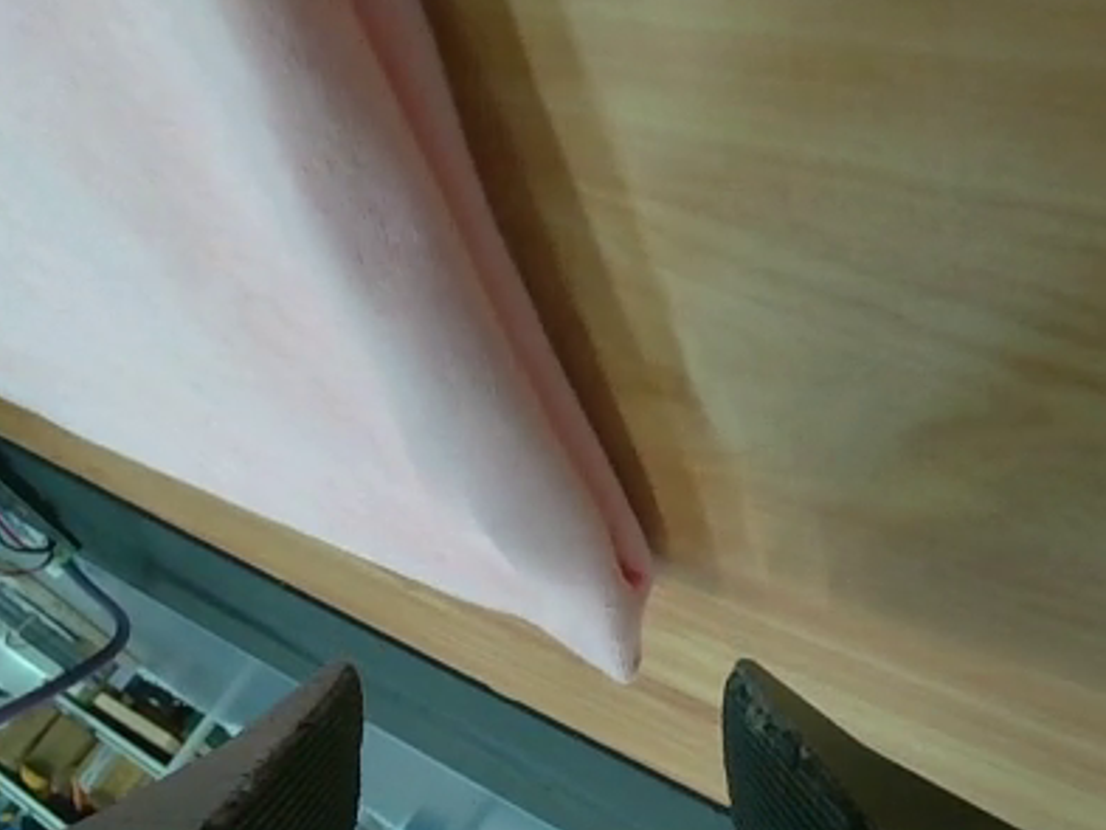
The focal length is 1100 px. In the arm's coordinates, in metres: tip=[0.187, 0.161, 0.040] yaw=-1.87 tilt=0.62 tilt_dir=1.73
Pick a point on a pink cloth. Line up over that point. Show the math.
Pink cloth: at (94, 139)
Going straight down, the gripper lands at: (608, 585)
Error right in the image ≈ -0.068 m
Error up in the image ≈ 0.052 m
Image right, in the arm's axes = (cos(yaw), sin(yaw)) = (cos(-1.87), sin(-1.87)) = (-0.295, -0.956)
Image up, in the arm's axes = (-sin(yaw), cos(yaw)) = (0.956, -0.295)
Move = error right × image right + error up × image up = -0.068 × (-0.295, -0.956) + 0.052 × (0.956, -0.295) = (0.070, 0.050) m
New position = tip + move = (0.187, 0.161) + (0.070, 0.050) = (0.257, 0.211) m
Distance to move = √(0.070² + 0.050²) = 0.086 m
Lined up before moving (within 0.02 m)? 0.086 ≥ 0.02, so no
